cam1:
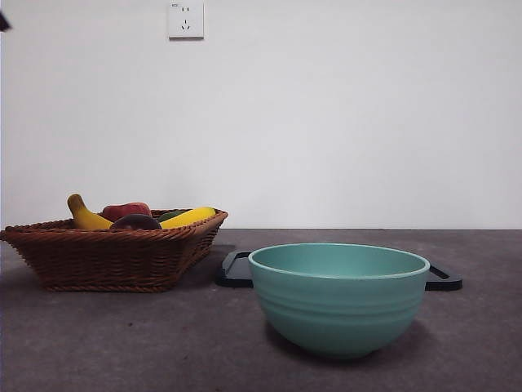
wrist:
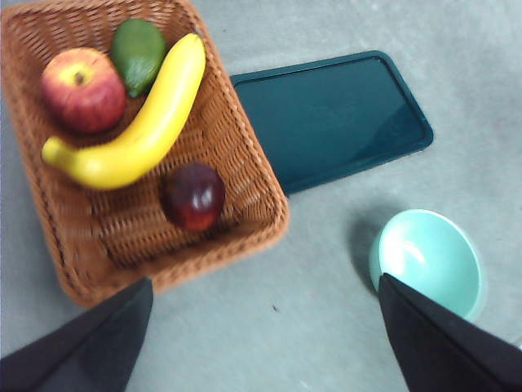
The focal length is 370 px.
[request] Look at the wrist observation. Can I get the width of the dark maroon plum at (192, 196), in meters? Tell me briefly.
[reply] The dark maroon plum at (192, 196) is roughly 0.059 m across.
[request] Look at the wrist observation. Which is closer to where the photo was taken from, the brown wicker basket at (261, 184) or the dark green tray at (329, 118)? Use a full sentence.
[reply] In the comparison between the brown wicker basket at (261, 184) and the dark green tray at (329, 118), the closer to the camera is the brown wicker basket.
